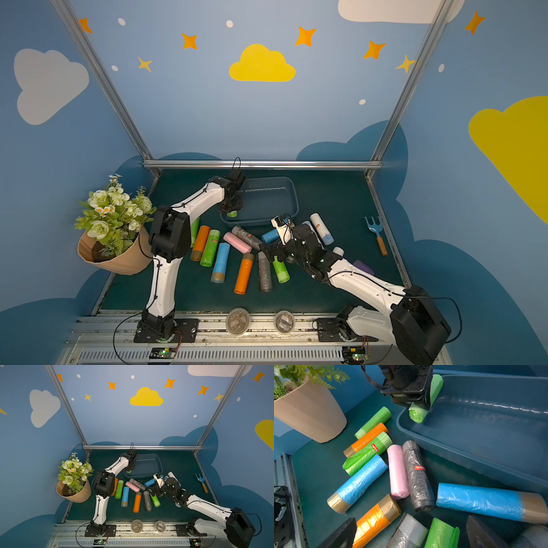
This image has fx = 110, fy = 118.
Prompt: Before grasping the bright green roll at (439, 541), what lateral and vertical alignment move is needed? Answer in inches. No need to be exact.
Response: right 2 and down 4

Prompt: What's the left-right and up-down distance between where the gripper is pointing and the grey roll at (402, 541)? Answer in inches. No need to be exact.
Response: left 0 and down 4

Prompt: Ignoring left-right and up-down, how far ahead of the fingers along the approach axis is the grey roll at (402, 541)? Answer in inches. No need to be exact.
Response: 2

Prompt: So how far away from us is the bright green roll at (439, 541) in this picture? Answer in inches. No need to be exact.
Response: 7

